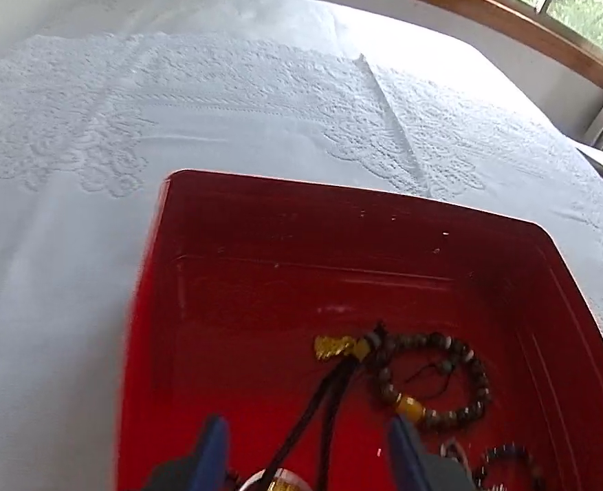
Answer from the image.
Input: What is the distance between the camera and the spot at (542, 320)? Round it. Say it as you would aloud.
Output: Twenty-six centimetres
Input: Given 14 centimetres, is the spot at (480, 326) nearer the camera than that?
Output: No
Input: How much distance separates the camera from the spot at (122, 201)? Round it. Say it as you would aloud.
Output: Twenty-nine centimetres
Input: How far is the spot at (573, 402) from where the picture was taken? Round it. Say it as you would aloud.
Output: Twenty-one centimetres
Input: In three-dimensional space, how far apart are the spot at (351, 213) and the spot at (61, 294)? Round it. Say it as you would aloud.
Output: Eighteen centimetres
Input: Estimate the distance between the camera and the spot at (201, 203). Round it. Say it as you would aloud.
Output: Twenty-three centimetres
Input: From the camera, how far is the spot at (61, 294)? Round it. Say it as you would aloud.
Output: Twenty-three centimetres
